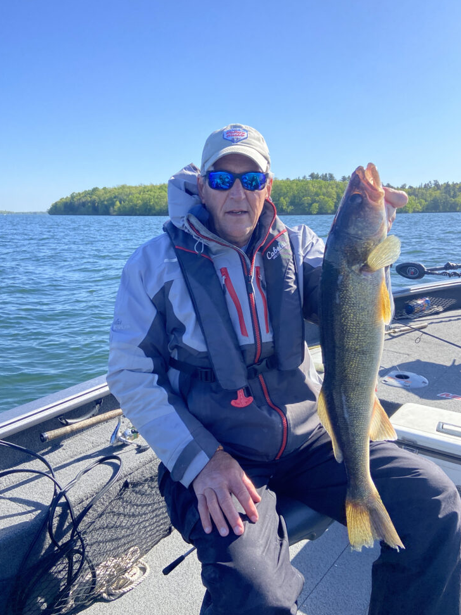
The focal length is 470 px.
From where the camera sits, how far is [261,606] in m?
1.65

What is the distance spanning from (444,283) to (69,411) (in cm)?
616

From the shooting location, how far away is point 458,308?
293 inches

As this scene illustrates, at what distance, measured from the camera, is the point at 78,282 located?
18668mm

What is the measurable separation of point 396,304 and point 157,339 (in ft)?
17.7

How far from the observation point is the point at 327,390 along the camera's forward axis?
2103 millimetres

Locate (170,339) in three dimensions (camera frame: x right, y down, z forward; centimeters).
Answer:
(-30, 16, 234)

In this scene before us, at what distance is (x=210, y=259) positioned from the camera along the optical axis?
238 centimetres

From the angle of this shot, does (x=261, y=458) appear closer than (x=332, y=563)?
Yes

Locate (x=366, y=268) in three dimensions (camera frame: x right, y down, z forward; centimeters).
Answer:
(58, -17, 198)

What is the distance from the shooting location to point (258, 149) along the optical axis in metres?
2.51

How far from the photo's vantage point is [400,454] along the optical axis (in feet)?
7.22

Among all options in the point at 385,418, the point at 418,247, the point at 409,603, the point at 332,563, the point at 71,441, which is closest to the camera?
the point at 409,603

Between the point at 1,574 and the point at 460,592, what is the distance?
2.04 metres

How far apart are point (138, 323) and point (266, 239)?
2.65 feet

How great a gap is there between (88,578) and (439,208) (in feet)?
219

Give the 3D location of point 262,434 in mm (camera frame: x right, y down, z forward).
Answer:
(150, 598, 2185)

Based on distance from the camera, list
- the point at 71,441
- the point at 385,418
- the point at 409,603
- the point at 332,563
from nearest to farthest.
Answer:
the point at 409,603 → the point at 385,418 → the point at 332,563 → the point at 71,441

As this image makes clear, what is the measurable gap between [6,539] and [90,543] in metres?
0.49

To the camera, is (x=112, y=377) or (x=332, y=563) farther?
(x=332, y=563)

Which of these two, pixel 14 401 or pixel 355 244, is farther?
pixel 14 401

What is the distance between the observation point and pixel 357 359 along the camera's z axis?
203cm

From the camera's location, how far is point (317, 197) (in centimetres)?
3805
